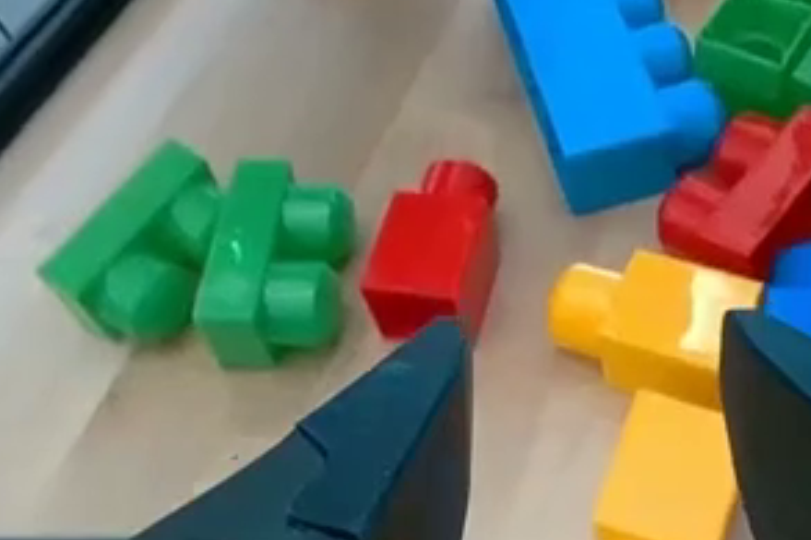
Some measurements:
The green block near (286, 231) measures 0.040 meters across.
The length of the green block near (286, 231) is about 0.067 meters.
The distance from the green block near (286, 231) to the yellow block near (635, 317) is 0.119 meters.
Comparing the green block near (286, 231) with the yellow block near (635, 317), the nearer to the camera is the yellow block.
